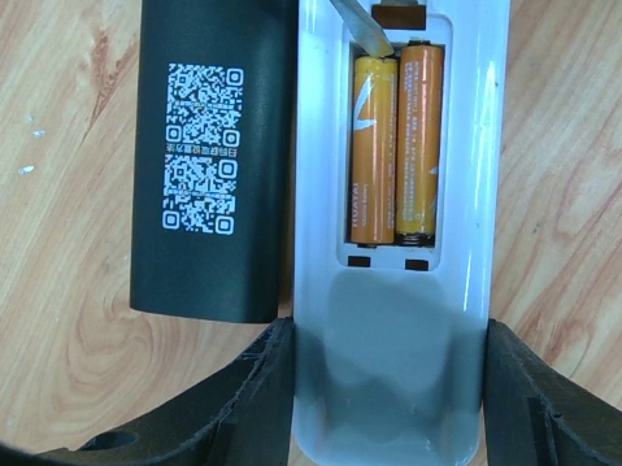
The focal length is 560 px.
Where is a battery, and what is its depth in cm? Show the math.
Location: (373, 70)
Endpoints: (371, 244), (375, 58)
Apparent size = sqrt((375 - 371)**2 + (244 - 58)**2) = 186 px
Actual size ~ 4.1 cm
Depth = focal length * actual size / apparent size = 560 * 4.1 / 186 = 12.3 cm
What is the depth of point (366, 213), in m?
0.128
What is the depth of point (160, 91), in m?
0.135
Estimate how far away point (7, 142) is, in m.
0.156
